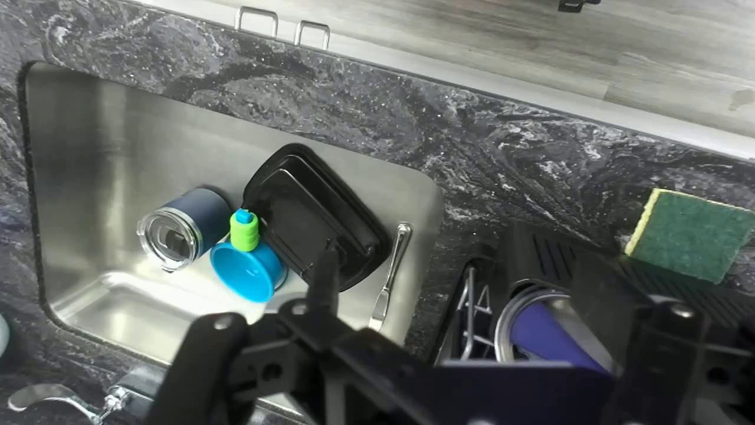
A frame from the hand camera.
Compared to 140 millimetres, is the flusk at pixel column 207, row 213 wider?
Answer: No
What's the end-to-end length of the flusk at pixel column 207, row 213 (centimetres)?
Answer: Roughly 13.0 centimetres
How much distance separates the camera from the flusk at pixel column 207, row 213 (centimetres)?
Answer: Roughly 60.9 centimetres
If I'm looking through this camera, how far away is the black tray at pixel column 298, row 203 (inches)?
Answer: Roughly 22.5 inches
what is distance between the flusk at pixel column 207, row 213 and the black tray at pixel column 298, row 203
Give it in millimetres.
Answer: Roughly 140 millimetres
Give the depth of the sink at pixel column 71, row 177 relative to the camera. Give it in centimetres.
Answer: Roughly 64.0 centimetres
